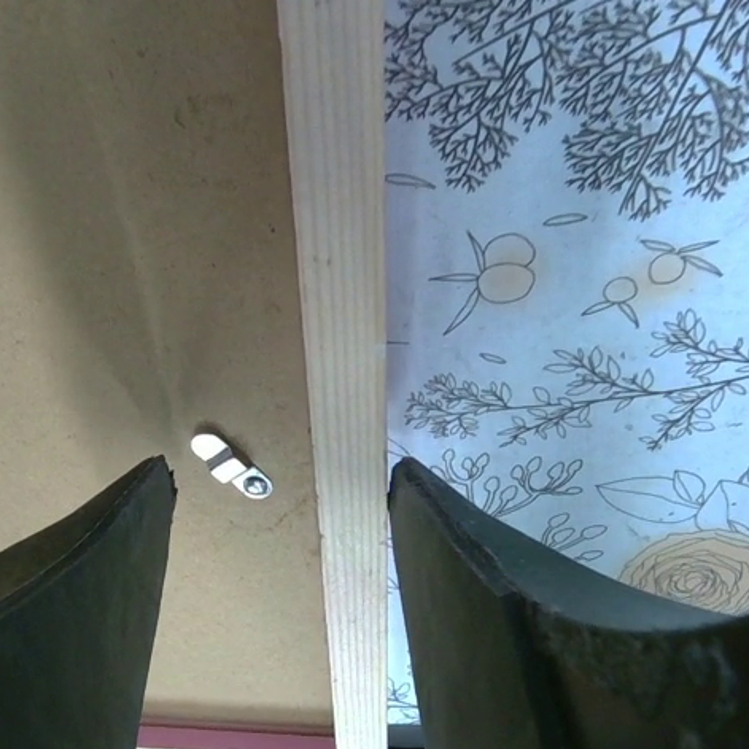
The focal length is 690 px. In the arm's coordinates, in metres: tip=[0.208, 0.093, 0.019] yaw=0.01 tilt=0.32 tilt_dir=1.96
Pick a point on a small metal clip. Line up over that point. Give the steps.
Small metal clip: at (231, 469)
Where the gripper would land: (283, 446)
Error right in the image: about -0.012 m
Error up in the image: about -0.007 m
Image right, in the arm's axes = (cos(yaw), sin(yaw)) = (cos(0.01), sin(0.01)) = (1.000, 0.010)
Image up, in the arm's axes = (-sin(yaw), cos(yaw)) = (-0.010, 1.000)
Move = error right * image right + error up * image up = -0.012 * (1.000, 0.010) + (-0.007) * (-0.010, 1.000) = (-0.012, -0.007) m
Goal = tip + move = (0.208, 0.093) + (-0.012, -0.007) = (0.196, 0.086) m
Length of the move = sqrt((-0.012)^2 + (-0.007)^2) = 0.014 m
Already lined up (within 0.02 m)? 0.014 < 0.02, so yes
